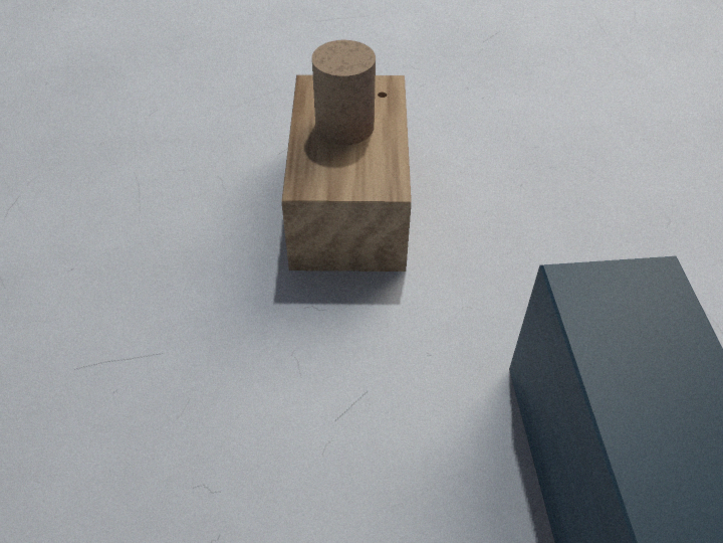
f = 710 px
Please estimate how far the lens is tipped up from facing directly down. 41 deg
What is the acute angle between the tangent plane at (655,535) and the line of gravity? 90 deg
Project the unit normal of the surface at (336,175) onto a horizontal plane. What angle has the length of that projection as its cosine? 90 deg
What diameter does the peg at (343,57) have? 2.4 centimeters
